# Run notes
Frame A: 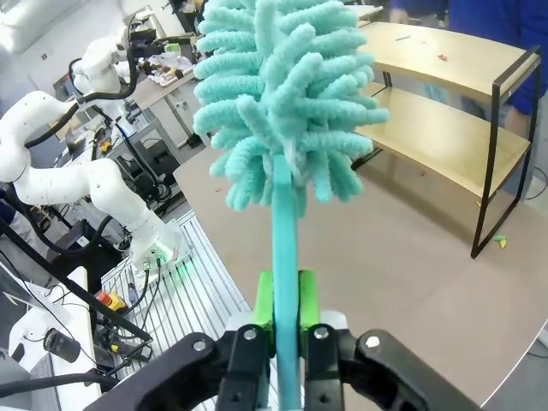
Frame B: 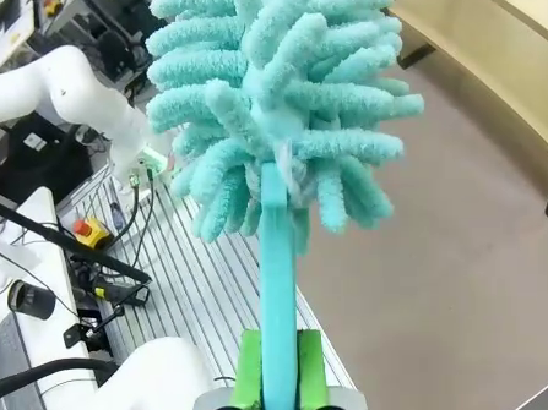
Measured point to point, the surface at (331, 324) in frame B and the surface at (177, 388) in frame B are 29.6 cm apart.
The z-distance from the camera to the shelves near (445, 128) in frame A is 52.7 cm.
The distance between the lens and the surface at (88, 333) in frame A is 81.2 cm.
